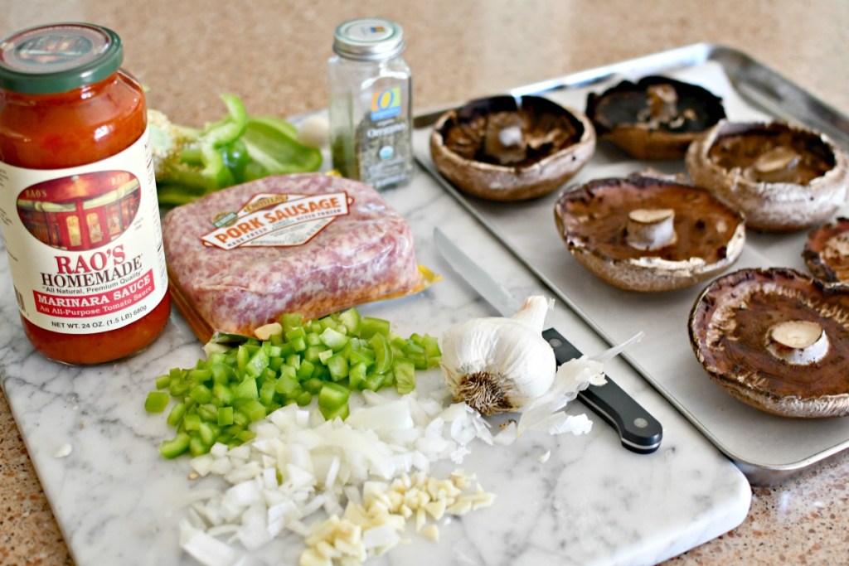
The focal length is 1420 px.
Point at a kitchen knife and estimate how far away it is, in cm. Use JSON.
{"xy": [593, 396], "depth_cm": 77.6}
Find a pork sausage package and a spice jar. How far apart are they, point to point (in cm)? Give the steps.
Pork sausage package: pixel (287, 252), depth: about 82.3 cm
Spice jar: pixel (370, 103), depth: about 90.3 cm
Difference across the image: about 10.7 cm
Depth difference = 90.3 - 82.3 = 8.0 cm
Total distance = sqrt(difference across the image^2 + depth difference^2) = sqrt(10.7^2 + 8.0^2) = 13.4 cm
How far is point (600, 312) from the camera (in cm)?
85.4
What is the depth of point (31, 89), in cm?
70.0
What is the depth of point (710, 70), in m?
1.099
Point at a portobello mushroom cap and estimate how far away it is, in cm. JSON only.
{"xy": [649, 232], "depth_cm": 86.2}
